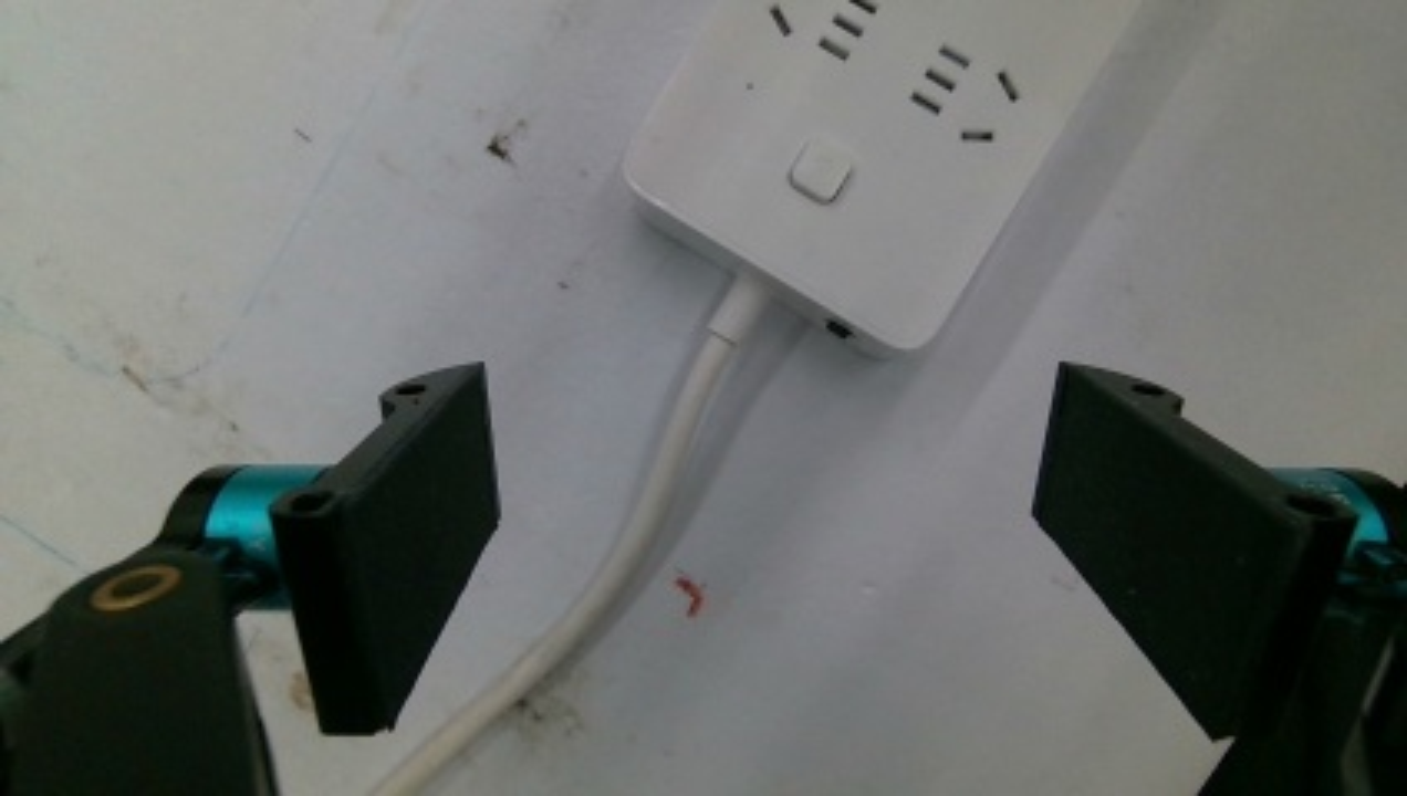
Q: Work out the camera-relative left/right, up/down and forward/back move that takes the square power button at column 824, row 160 to the spot where the power strip at column 851, row 127 is. (Unit: centimetres) Positive means right and down and forward.
A: 0.7, -0.8, 0.2
Q: Is the square power button narrow enough to go between the gripper's fingers at their full opening of 2.7cm? True or false?
A: true
